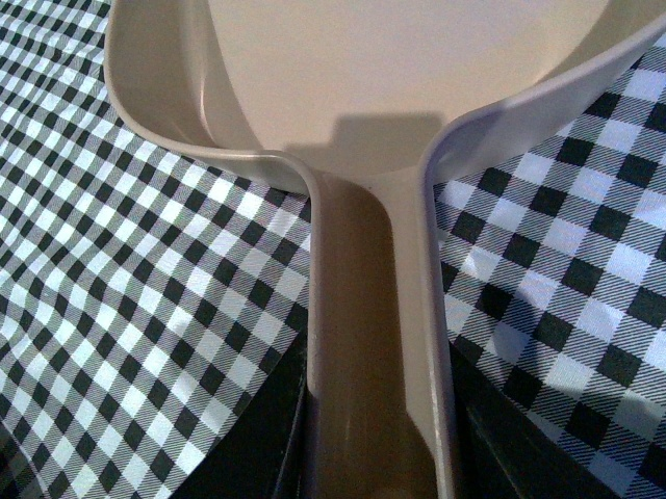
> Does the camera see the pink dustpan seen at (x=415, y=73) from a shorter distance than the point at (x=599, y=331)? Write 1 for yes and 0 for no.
0
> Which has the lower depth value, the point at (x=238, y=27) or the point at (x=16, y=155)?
Of the point at (x=238, y=27) and the point at (x=16, y=155), the camera is closer to the point at (x=238, y=27).
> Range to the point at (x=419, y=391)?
The image puts the point at (x=419, y=391) at a depth of 80 millimeters.
